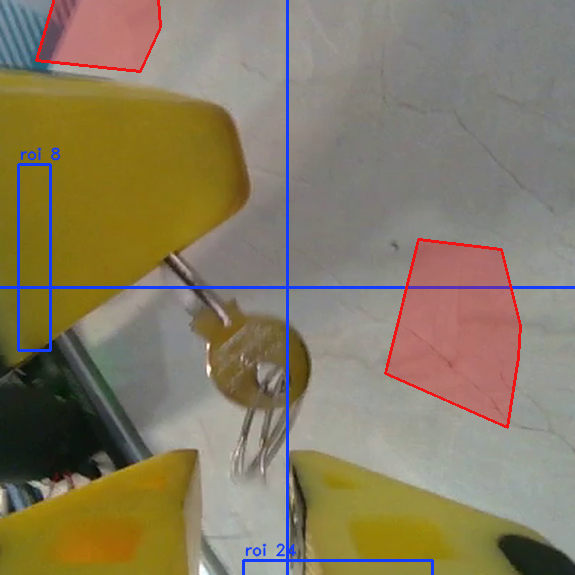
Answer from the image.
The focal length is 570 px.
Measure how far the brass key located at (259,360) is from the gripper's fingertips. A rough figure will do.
2 cm
